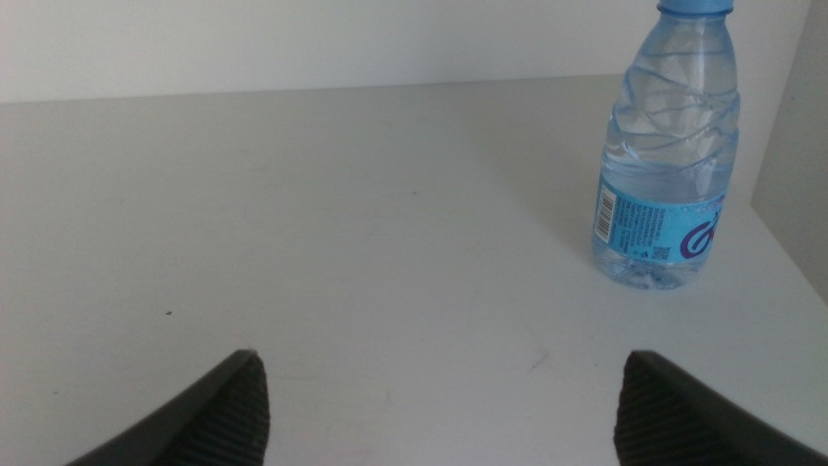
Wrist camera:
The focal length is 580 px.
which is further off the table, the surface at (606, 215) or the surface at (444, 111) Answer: The surface at (606, 215)
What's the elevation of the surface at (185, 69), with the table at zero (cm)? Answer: Approximately 2.4 centimetres
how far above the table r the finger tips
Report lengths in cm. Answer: Approximately 13.9 centimetres
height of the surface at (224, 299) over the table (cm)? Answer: Approximately 0.0 centimetres
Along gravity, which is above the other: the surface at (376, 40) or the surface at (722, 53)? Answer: The surface at (722, 53)
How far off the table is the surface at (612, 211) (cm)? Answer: Approximately 5.2 centimetres
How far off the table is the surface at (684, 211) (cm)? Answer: Approximately 6.1 centimetres
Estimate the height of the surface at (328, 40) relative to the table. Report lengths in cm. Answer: Approximately 4.9 centimetres
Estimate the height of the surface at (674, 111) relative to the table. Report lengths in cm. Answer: Approximately 11.2 centimetres
